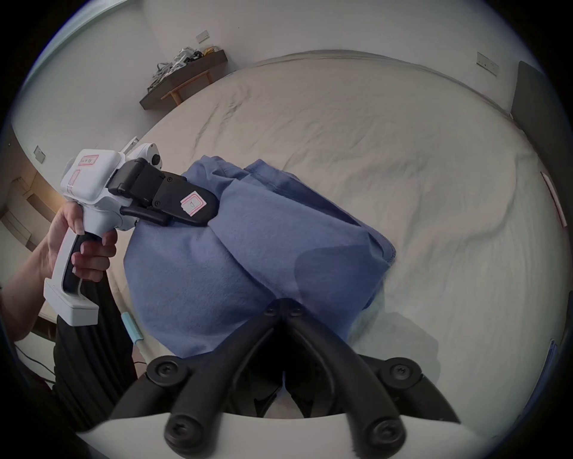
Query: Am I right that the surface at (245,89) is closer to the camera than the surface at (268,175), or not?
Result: no
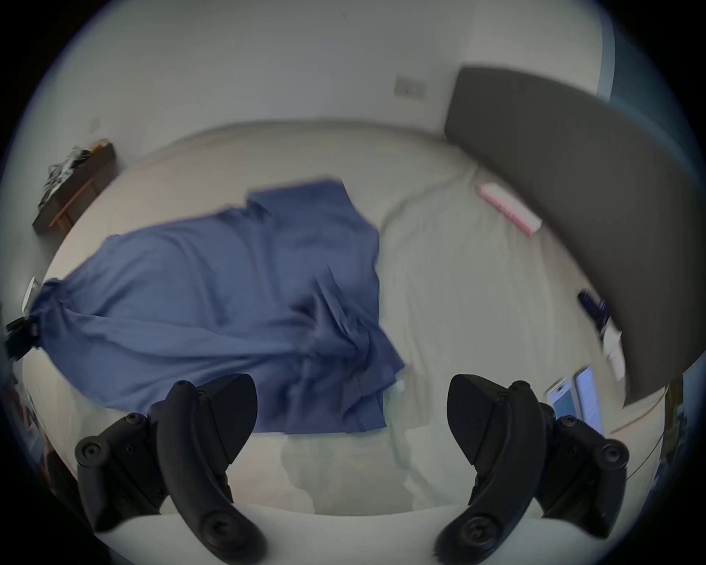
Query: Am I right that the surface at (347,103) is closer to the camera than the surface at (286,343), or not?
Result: no
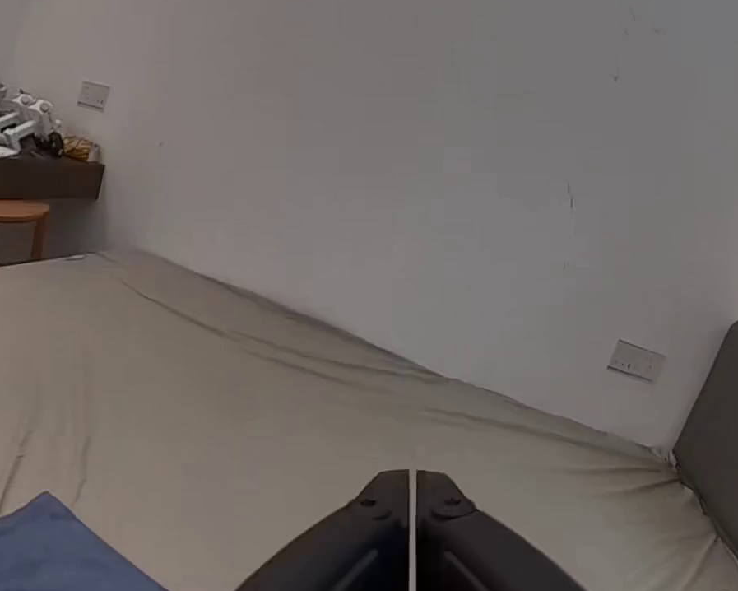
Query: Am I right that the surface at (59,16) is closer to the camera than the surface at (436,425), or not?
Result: no
